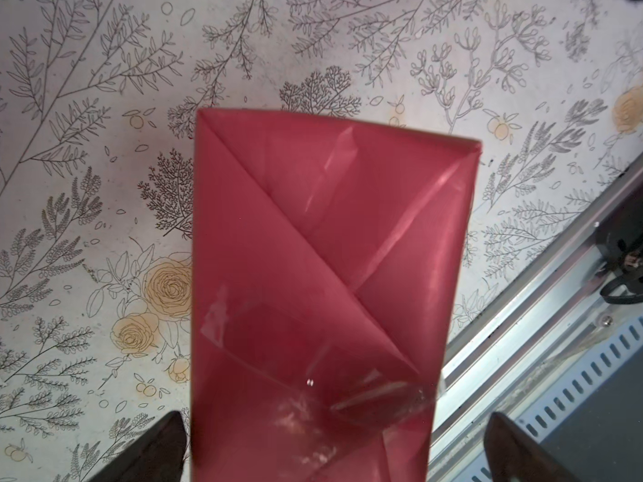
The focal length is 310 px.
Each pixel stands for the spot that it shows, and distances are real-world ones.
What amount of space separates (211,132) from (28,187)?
19.2cm

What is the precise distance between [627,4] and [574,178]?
0.367 ft

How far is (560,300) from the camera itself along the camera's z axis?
9.63 inches

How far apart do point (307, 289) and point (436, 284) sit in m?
0.036

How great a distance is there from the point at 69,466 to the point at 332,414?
0.846 feet

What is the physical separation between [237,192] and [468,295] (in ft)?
0.715

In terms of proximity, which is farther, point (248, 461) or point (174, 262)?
point (174, 262)

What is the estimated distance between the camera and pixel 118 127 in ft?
0.637

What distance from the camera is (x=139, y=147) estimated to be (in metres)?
0.197

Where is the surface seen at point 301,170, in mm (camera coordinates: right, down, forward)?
(-5, -16, 78)

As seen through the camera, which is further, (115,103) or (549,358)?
(549,358)

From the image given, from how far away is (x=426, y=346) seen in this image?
0.087 metres

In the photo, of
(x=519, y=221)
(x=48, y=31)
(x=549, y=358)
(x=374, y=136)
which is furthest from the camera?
(x=549, y=358)

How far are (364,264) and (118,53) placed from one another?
19.8 centimetres

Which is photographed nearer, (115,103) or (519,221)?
(115,103)

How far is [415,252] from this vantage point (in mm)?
82

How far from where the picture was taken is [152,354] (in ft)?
0.722

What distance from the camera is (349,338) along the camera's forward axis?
0.276ft

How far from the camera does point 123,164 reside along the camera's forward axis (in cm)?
19.8

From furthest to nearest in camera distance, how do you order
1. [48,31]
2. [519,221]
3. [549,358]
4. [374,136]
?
1. [549,358]
2. [519,221]
3. [48,31]
4. [374,136]

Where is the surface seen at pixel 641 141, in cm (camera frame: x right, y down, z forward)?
(24.9, -7.2, 22.8)

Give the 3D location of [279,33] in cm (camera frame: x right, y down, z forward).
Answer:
(-2.5, -11.8, 19.4)

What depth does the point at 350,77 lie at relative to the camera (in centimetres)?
20.2
